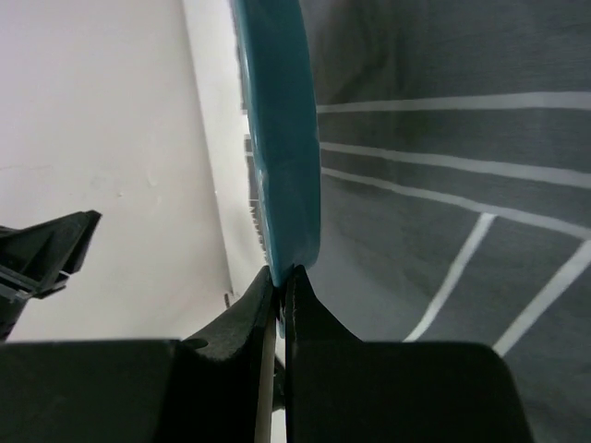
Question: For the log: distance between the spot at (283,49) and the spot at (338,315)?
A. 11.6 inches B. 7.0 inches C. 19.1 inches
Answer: A

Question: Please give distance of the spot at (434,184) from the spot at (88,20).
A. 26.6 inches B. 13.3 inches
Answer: A

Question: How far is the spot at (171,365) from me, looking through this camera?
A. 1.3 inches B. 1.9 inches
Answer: A

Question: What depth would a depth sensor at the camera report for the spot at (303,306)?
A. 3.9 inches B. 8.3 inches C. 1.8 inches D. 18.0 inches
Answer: A

